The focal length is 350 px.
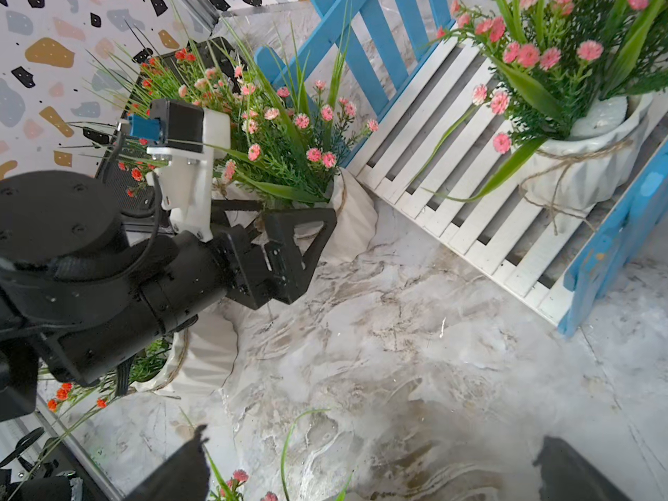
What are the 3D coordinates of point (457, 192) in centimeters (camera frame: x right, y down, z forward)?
(12.4, -5.4, 34.1)

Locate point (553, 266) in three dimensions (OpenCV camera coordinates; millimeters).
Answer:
(188, 13, 281)

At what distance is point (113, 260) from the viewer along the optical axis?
0.645 feet

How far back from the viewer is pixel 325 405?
356 millimetres

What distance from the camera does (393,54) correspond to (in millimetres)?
375

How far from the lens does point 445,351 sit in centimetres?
31.1

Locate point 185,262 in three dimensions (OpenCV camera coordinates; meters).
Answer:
(-0.103, 0.008, 0.267)

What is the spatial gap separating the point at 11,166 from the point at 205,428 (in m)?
0.529

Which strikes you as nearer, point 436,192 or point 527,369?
point 527,369

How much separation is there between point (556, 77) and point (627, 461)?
0.244m

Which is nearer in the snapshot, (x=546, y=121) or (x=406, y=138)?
(x=546, y=121)

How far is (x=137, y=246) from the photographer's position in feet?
0.693

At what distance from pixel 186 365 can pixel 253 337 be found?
7.6cm

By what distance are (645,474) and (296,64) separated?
1.271ft

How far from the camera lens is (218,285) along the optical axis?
0.287 metres

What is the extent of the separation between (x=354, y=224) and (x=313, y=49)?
15.0 centimetres

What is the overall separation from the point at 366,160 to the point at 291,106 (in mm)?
144

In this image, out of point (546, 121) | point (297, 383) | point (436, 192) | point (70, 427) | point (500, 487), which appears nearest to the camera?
point (546, 121)

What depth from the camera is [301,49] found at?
0.307 metres

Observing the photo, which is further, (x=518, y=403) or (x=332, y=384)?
(x=332, y=384)

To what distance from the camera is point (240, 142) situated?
286 millimetres

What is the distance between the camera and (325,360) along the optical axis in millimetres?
373

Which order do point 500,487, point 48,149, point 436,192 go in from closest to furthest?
point 500,487 → point 436,192 → point 48,149
